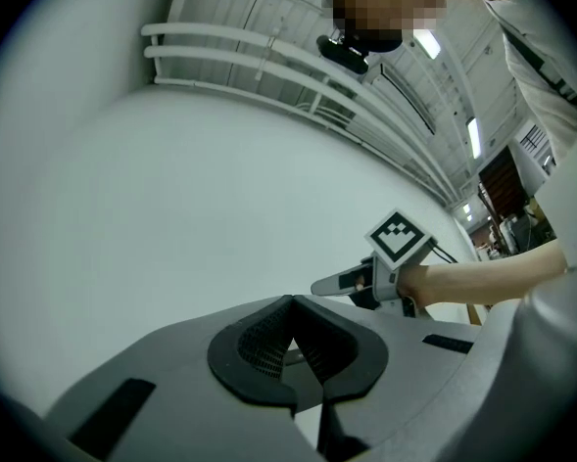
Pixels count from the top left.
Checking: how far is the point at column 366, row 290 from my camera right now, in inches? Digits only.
6.8
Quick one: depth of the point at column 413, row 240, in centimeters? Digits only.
14.0
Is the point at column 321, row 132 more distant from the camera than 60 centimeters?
Yes
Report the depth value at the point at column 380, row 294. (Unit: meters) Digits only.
0.150
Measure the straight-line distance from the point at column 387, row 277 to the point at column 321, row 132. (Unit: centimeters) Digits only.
136.0
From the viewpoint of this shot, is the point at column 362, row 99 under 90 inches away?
Yes
